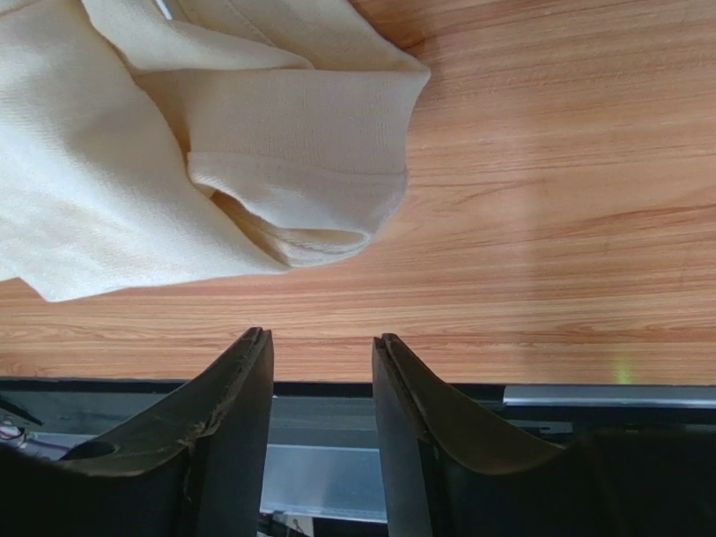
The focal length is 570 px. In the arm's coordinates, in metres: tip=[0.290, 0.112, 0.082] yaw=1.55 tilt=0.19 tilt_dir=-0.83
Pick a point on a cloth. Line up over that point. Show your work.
Cloth: at (67, 142)
Where the gripper would land: (335, 227)
Offset right in the image ≈ -0.074 m
Offset up in the image ≈ 0.026 m
Image right, in the arm's axes = (cos(yaw), sin(yaw)) = (cos(1.55), sin(1.55)) = (0.021, 1.000)
Image up, in the arm's axes = (-sin(yaw), cos(yaw)) = (-1.000, 0.021)
Move = offset right × image right + offset up × image up = -0.074 × (0.021, 1.000) + 0.026 × (-1.000, 0.021) = (-0.028, -0.073) m
New position = tip + move = (0.290, 0.112) + (-0.028, -0.073) = (0.262, 0.039) m
Length of the move = √((-0.028)² + (-0.073)²) = 0.078 m
Lined up already (within 0.02 m)? 0.078 ≥ 0.02, so no
